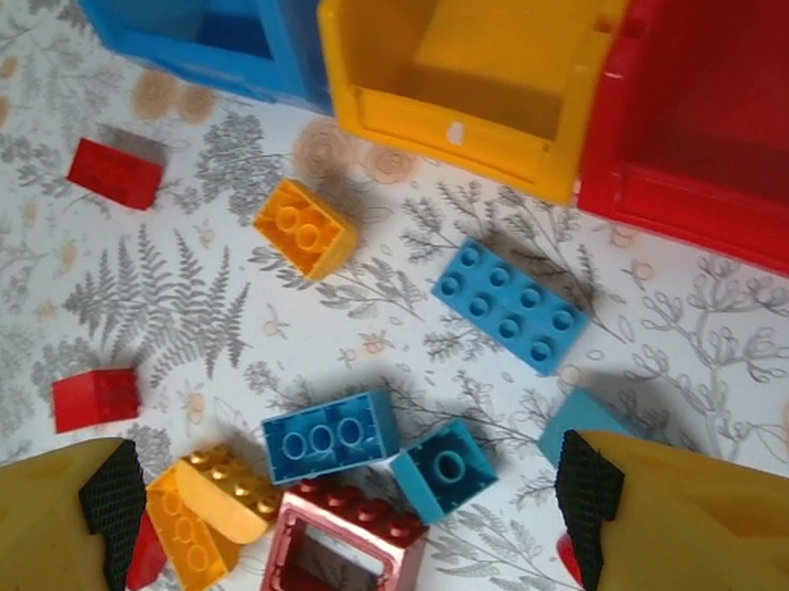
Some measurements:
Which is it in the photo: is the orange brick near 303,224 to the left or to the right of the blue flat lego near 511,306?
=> Left.
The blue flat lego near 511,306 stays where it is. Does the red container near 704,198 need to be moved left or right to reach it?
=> Left.
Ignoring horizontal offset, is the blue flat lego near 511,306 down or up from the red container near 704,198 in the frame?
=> Down.
